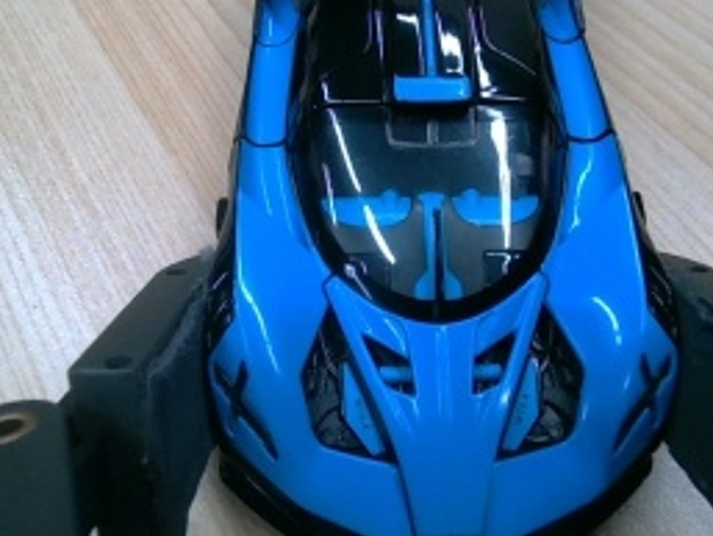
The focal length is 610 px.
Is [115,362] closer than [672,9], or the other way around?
[115,362]

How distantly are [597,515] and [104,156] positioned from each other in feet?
0.37

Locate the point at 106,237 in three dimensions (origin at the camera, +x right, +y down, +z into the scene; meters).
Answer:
(-0.049, -0.006, 0.119)

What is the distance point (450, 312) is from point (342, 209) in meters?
0.02

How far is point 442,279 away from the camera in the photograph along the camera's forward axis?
0.07 metres

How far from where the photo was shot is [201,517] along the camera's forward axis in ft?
0.30

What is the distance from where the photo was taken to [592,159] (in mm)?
80

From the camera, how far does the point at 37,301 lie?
11.4 centimetres

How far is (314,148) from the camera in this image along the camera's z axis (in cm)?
8.1

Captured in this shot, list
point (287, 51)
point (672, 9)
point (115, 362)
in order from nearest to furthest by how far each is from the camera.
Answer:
point (115, 362)
point (287, 51)
point (672, 9)

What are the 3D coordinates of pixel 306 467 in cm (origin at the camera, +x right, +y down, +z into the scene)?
(-0.6, 2.3, 7.1)

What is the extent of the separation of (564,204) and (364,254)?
0.03 meters

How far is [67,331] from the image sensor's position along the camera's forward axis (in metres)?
0.11

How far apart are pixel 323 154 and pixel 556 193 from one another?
31mm

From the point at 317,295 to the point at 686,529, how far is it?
7.0cm

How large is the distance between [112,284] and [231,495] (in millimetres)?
47

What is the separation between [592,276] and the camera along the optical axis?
0.07 metres

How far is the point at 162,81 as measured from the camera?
137 mm

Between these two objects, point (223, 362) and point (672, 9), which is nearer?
point (223, 362)

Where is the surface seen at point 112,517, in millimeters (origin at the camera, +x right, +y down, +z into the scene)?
(-26, 27, 67)

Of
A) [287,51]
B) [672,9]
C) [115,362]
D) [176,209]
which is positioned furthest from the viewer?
[672,9]

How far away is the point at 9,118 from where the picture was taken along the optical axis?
0.438 feet
